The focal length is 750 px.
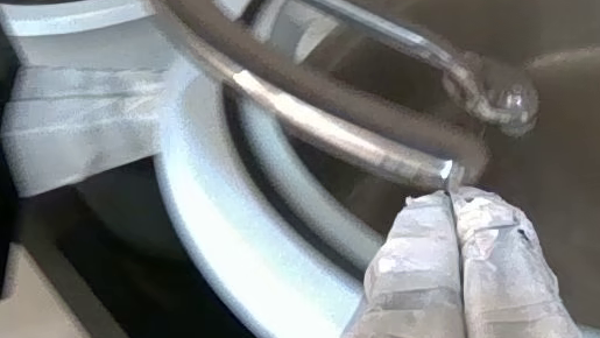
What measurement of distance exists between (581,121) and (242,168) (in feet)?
0.701

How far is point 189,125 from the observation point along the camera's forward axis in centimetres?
23.2

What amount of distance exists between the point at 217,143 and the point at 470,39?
193mm

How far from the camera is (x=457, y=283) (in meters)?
0.095

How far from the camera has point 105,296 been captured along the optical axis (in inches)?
17.07

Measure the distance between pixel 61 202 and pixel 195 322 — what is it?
157mm

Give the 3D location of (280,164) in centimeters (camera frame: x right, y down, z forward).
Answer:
(-0.6, -0.1, 21.8)

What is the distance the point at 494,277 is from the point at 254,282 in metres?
0.098

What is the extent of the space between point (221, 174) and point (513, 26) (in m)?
0.217

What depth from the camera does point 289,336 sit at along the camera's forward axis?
0.564ft

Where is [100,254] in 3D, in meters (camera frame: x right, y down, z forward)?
(-0.119, 0.053, 0.458)

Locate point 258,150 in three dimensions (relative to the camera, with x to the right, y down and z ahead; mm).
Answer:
(-12, -5, 222)

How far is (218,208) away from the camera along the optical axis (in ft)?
0.660

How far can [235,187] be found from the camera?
205 mm

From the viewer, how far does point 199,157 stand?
21.8 cm

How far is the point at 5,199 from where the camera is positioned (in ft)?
0.886

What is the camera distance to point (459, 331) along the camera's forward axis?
87mm
